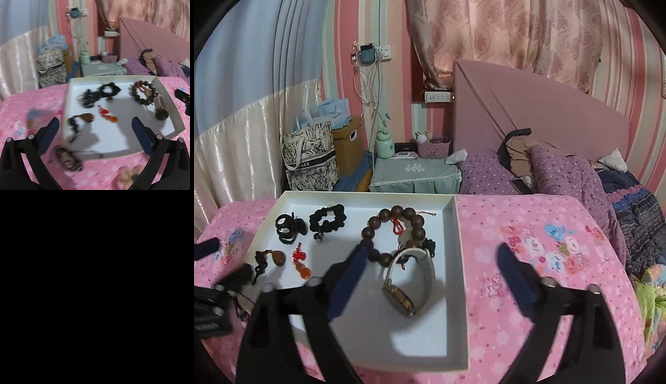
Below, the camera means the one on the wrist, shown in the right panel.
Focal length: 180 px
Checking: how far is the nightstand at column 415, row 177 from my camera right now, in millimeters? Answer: Its depth is about 951 millimeters.
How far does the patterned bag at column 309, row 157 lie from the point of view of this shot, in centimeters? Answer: It's 67.3 centimeters away.
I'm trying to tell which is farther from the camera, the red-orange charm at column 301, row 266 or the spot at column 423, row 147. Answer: The spot at column 423, row 147 is further.
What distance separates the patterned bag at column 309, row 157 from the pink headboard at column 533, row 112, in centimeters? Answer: It comes to 126.9 centimeters.
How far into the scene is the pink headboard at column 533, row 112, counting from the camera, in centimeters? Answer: About 93.1 centimeters from the camera.
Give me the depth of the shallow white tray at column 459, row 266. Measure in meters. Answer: About 0.209 meters.
